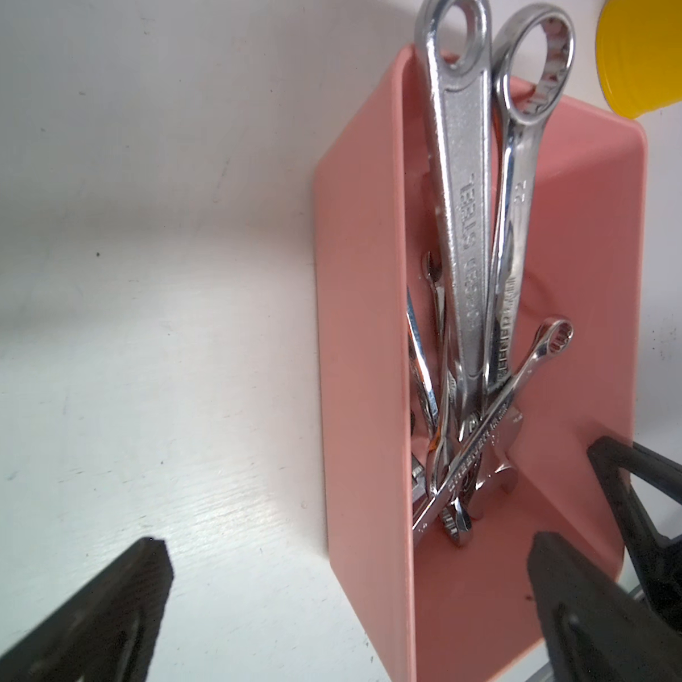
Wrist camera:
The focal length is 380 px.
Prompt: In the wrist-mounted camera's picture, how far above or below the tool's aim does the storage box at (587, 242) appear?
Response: 3.4 cm up.

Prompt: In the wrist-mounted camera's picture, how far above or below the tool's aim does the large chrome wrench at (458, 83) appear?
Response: 10.2 cm up.

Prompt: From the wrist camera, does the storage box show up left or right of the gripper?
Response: Right.

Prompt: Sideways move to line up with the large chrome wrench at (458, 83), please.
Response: 3.7 cm to the right.

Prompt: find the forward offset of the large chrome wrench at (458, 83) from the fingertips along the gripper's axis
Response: Roughly 9.6 cm.

